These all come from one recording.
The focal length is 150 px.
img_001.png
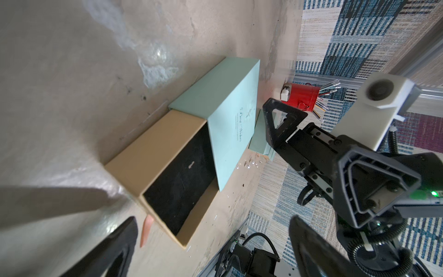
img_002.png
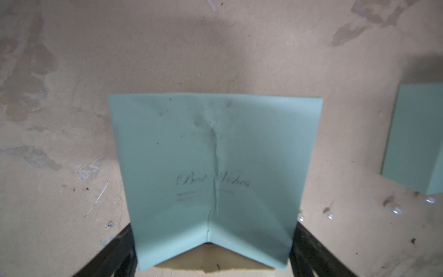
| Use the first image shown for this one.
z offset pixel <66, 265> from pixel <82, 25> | 2.0 cm |
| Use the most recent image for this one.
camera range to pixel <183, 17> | 11.5 cm |
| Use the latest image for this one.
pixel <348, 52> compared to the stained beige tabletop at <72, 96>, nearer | the stained beige tabletop at <72, 96> |
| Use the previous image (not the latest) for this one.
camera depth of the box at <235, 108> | 12.5 cm |
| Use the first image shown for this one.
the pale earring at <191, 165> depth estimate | 10.9 cm |
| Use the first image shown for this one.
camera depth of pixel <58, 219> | 7.1 cm |
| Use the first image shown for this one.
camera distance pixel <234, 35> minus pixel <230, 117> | 3.8 cm |
